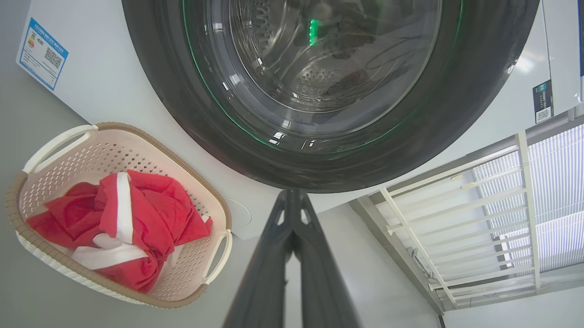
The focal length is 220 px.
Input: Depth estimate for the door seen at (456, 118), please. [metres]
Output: Approximately 0.313 m.
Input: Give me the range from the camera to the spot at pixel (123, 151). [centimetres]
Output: Approximately 40.4 cm.
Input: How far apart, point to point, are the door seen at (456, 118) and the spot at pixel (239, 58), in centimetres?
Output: Approximately 34.4 cm.
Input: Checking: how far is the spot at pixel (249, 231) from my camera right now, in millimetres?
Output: Approximately 584 mm.
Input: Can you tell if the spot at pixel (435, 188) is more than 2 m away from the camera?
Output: No.
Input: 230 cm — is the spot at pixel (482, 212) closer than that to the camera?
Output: Yes.
